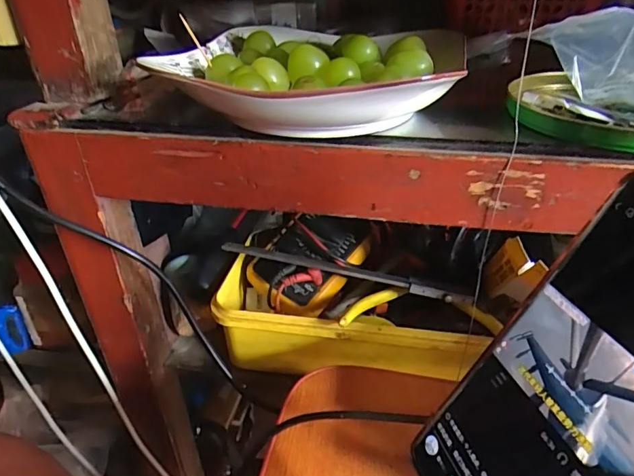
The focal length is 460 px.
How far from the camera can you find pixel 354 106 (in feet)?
0.744

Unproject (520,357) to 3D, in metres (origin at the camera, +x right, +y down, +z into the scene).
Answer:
(0.087, 0.051, 0.195)

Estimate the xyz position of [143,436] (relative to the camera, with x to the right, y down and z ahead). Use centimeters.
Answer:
(-17.7, 20.2, 46.9)

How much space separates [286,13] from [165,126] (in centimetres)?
20.0

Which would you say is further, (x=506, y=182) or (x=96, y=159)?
(x=96, y=159)

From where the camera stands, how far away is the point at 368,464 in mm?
286

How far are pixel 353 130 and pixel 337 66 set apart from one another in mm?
60

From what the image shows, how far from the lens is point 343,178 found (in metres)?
0.278

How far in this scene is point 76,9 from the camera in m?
0.277

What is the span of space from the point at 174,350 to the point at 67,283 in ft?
0.394

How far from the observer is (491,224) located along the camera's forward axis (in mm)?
277

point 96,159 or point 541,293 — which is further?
point 96,159

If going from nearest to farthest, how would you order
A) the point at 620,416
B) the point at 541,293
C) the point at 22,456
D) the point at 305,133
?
the point at 620,416, the point at 541,293, the point at 305,133, the point at 22,456

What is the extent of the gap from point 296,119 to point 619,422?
19.3cm

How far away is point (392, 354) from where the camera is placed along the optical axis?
0.385m

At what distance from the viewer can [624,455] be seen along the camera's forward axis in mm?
153

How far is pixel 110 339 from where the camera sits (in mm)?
402

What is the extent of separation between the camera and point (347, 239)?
1.480 feet

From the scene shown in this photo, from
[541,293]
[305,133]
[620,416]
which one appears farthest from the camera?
[305,133]

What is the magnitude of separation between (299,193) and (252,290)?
21.2 centimetres

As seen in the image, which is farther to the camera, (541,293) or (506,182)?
(506,182)

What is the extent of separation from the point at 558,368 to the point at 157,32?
1.491 ft

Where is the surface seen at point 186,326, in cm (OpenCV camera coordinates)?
(-12.9, 8.8, 45.3)
